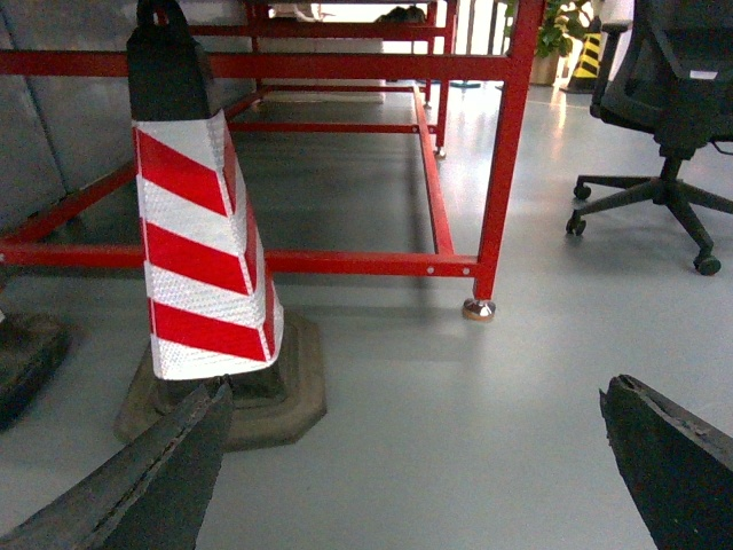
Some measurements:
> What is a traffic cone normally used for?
It is used to mark off hazards or guide people and vehicles around an area.
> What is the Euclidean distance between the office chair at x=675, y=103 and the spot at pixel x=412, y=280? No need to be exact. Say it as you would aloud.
eighty-four centimetres
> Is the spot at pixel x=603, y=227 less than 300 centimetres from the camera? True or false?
true
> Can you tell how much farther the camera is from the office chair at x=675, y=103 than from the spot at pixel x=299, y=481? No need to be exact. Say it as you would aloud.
forty-eight centimetres
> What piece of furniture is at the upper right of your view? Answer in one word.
Chair
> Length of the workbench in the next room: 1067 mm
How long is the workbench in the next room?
1067 mm
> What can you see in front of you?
A red and white striped traffic cone with a black top stands on a smooth grey floor beside a red metal frame, with a black office chair on the right and two dark gripper fingers at the bottom.
